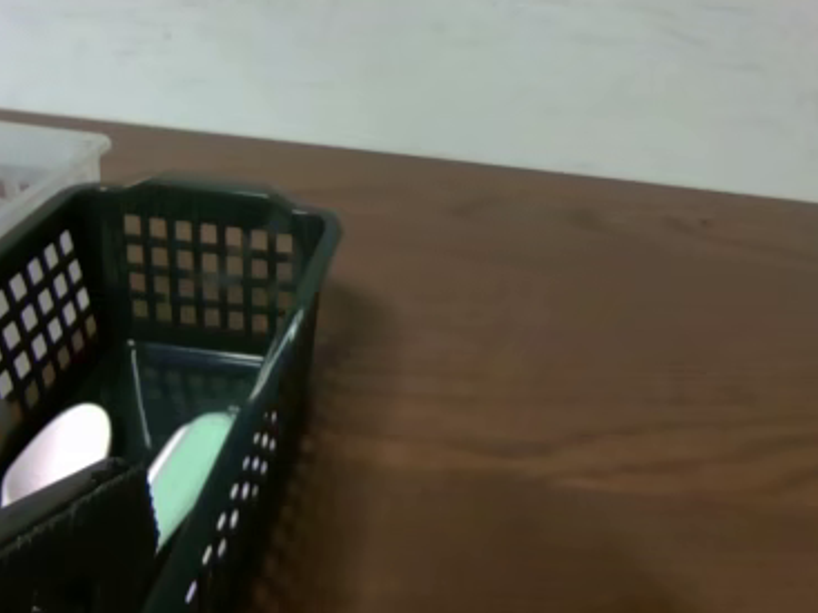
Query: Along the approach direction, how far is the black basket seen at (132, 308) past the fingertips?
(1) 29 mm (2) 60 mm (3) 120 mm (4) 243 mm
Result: (4) 243 mm
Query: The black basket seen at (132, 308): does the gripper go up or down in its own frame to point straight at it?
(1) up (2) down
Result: (2) down
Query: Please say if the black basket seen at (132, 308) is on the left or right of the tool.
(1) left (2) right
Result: (1) left
